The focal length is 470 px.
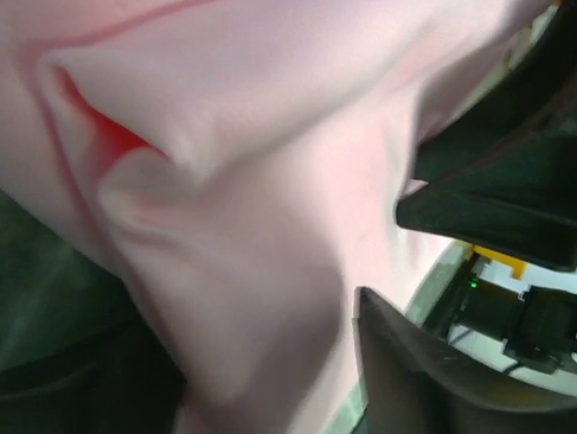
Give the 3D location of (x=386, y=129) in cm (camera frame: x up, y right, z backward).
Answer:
(3.4, 3.9, -18.6)

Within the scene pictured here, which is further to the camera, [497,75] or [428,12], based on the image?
[497,75]

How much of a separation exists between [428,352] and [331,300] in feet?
0.212

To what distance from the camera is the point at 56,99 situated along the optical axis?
7.6 centimetres

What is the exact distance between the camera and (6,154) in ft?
0.291

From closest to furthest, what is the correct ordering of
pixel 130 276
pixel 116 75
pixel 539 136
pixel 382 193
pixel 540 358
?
pixel 116 75 < pixel 130 276 < pixel 539 136 < pixel 382 193 < pixel 540 358

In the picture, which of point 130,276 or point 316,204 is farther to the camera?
point 316,204

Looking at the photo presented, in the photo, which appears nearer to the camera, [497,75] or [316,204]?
[316,204]

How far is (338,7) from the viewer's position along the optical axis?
0.099 m

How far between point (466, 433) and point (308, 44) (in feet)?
0.239

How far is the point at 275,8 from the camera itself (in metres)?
0.093

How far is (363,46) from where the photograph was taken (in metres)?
0.102

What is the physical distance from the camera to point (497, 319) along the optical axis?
0.517 metres

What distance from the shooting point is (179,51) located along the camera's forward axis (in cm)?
7.7

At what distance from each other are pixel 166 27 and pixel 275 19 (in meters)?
0.022

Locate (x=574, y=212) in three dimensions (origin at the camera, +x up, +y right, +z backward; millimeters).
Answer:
(2, 111, -178)

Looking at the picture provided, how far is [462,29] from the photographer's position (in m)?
0.153

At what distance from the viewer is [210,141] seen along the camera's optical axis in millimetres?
71

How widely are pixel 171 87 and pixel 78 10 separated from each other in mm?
40

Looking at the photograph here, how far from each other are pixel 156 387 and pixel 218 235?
41mm

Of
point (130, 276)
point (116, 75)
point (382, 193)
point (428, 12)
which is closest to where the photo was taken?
point (116, 75)

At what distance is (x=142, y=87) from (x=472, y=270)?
552mm

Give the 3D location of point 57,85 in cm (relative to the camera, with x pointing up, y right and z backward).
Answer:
(2.1, -3.7, -7.5)
